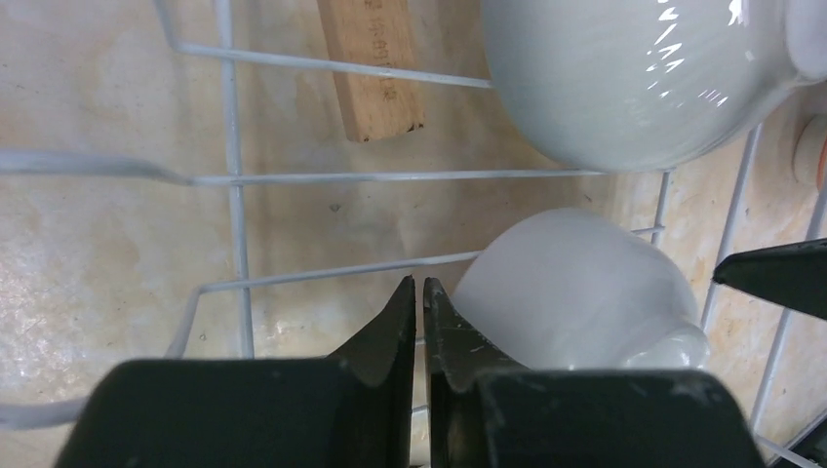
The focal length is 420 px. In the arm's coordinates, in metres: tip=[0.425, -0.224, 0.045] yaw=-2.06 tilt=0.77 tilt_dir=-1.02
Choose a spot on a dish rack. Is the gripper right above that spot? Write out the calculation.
Dish rack: pixel (390, 177)
Spot straight below the gripper: (392, 269)
Gap right in the picture ≈ -0.001 m
Gap up in the picture ≈ 0.037 m
Picture right, in the arm's axes = (cos(yaw), sin(yaw)) = (cos(-2.06), sin(-2.06)) = (-0.470, -0.883)
Picture up, in the arm's axes = (-sin(yaw), cos(yaw)) = (0.883, -0.470)
Move = gap right × picture right + gap up × picture up = -0.001 × (-0.470, -0.883) + 0.037 × (0.883, -0.470) = (0.033, -0.017) m
Goal = tip + move = (0.425, -0.224) + (0.033, -0.017) = (0.458, -0.241) m
Distance to move = √(0.033² + (-0.017)²) = 0.037 m
Lined up (within 0.02 m)? 0.037 ≥ 0.02, so no
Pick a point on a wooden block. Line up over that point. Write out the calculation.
Wooden block: pixel (375, 58)
Spot straight below the gripper: (392, 269)
Gap right in the picture ≈ -0.013 m
Gap up in the picture ≈ 0.076 m
Picture right, in the arm's axes = (cos(yaw), sin(yaw)) = (cos(-2.06), sin(-2.06)) = (-0.470, -0.883)
Picture up, in the arm's axes = (-sin(yaw), cos(yaw)) = (0.883, -0.470)
Move = gap right × picture right + gap up × picture up = -0.013 × (-0.470, -0.883) + 0.076 × (0.883, -0.470) = (0.073, -0.024) m
Goal = tip + move = (0.425, -0.224) + (0.073, -0.024) = (0.498, -0.248) m
Distance to move = √(0.073² + (-0.024)²) = 0.077 m
Lined up before the move (within 0.02 m)? 0.077 ≥ 0.02, so no
